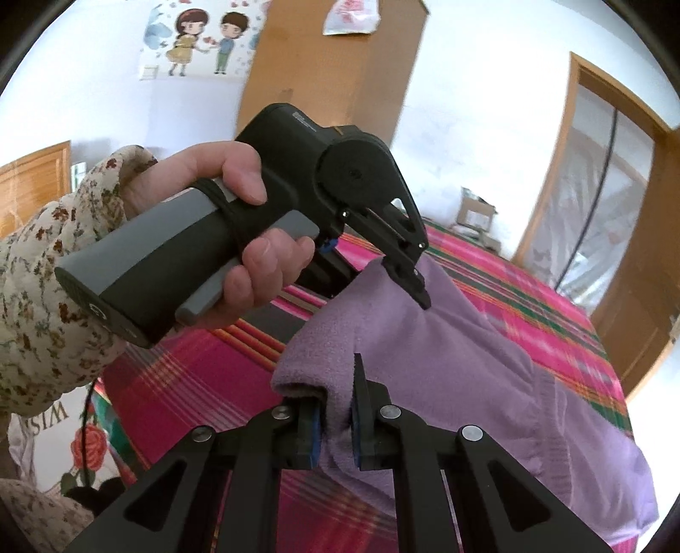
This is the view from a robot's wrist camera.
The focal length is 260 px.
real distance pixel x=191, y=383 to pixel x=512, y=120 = 175 cm
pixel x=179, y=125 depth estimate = 109 cm
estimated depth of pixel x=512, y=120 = 101 cm
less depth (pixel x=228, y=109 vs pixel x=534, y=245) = Pixel x=228, y=109
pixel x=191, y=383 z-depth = 16 cm
